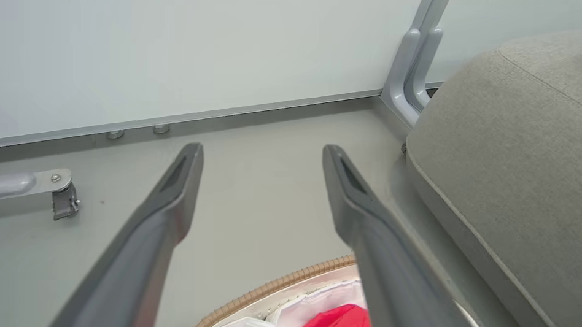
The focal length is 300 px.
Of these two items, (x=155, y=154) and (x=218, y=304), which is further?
(x=155, y=154)

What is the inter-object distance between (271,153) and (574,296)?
1.669 ft

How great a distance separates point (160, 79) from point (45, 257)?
36.0cm

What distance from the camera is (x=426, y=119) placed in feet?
1.72

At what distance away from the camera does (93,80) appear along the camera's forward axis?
1.571 ft

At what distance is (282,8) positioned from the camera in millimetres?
520

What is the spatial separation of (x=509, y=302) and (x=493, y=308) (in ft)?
0.22

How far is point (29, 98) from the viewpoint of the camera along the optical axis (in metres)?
0.46

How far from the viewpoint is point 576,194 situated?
1.148 feet

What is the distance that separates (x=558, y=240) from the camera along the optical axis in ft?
1.22

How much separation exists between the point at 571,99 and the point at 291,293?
391mm

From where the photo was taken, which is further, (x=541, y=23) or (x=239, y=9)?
(x=541, y=23)

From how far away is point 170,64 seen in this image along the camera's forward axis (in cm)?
51.4

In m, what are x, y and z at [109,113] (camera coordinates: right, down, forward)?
(-0.351, -0.095, 0.539)

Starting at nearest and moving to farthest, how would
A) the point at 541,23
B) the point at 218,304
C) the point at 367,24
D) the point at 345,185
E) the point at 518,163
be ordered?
the point at 345,185
the point at 518,163
the point at 218,304
the point at 367,24
the point at 541,23

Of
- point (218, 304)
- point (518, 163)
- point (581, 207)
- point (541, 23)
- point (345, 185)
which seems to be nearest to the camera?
point (345, 185)

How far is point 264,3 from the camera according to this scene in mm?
499

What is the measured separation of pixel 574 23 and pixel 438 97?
72.7cm

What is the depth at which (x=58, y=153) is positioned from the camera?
582 millimetres

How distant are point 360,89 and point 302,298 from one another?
20.92 inches

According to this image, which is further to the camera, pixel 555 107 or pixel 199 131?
pixel 199 131

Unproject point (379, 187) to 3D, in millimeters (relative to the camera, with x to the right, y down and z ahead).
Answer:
(183, 48, 657)

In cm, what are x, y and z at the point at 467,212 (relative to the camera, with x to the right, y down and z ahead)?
(26.0, 7.2, 48.1)
